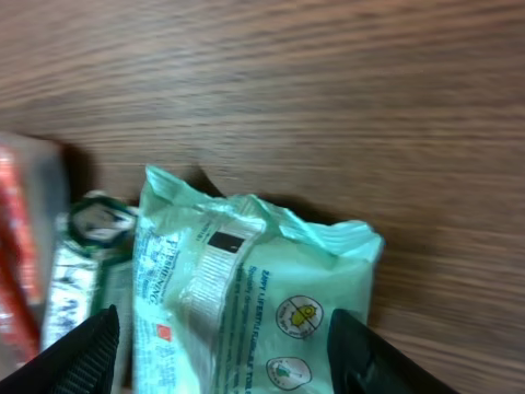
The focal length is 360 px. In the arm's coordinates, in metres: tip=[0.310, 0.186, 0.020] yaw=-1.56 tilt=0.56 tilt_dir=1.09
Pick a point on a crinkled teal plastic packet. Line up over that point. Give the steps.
Crinkled teal plastic packet: at (246, 273)
Going straight down, the gripper lands at: (225, 323)
Offset right in the image ≈ 0.004 m
Offset up in the image ≈ 0.014 m
Image right, in the arm's axes = (cos(yaw), sin(yaw)) = (cos(-1.56), sin(-1.56)) = (0.011, -1.000)
Image up, in the arm's axes = (-sin(yaw), cos(yaw)) = (1.000, 0.011)
Move = offset right × image right + offset up × image up = 0.004 × (0.011, -1.000) + 0.014 × (1.000, 0.011) = (0.014, -0.004) m
Target = tip + move = (0.310, 0.186) + (0.014, -0.004) = (0.324, 0.182) m
Distance to move = √(0.014² + (-0.004)²) = 0.015 m
Lined up already (within 0.02 m)? 0.015 < 0.02, so yes
